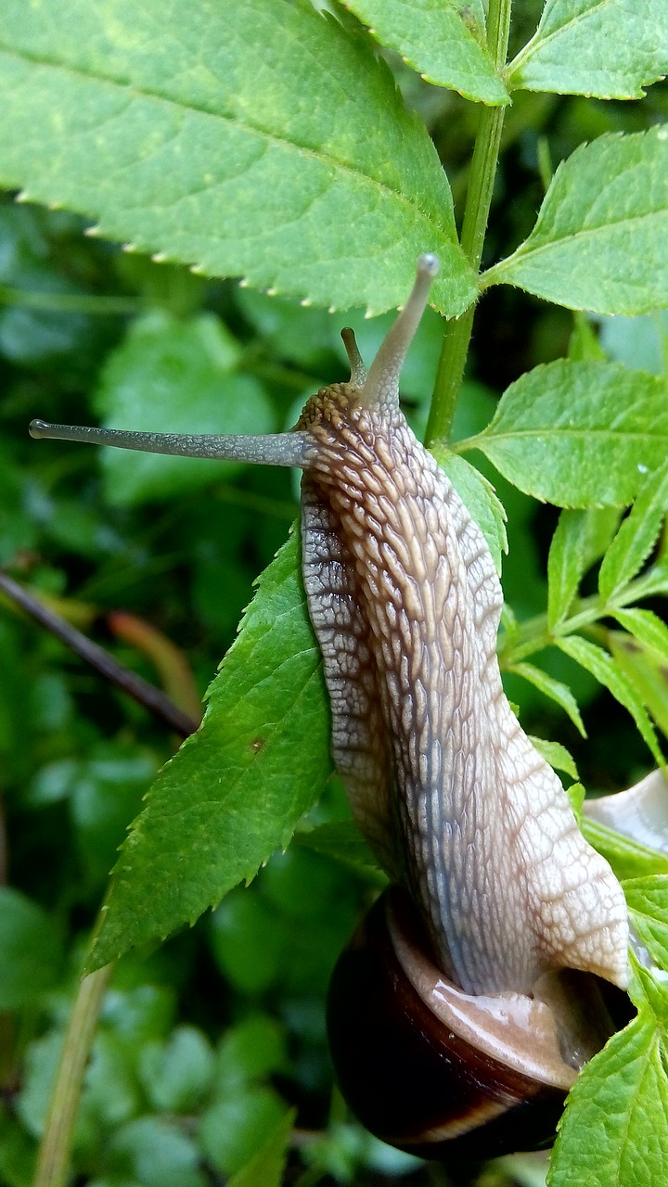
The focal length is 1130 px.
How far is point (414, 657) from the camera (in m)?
0.130
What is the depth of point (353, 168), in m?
0.112
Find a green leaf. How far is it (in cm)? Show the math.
Pixel: (229, 772)
Edges: (97, 965), (297, 542)
Size in pixels = sqrt((297 - 97)^2 + (965 - 542)^2) = 468 px
Real size ≈ 5.0 cm
Distance = focal length * real size / size in pixels = 1130 * 5.0 / 468 = 12.1 cm
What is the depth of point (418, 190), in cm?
11.7
